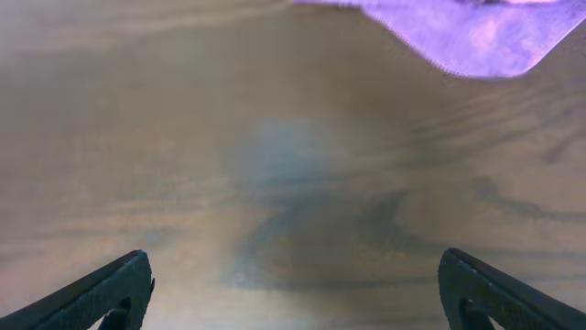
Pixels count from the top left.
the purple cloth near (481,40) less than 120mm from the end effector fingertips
No.
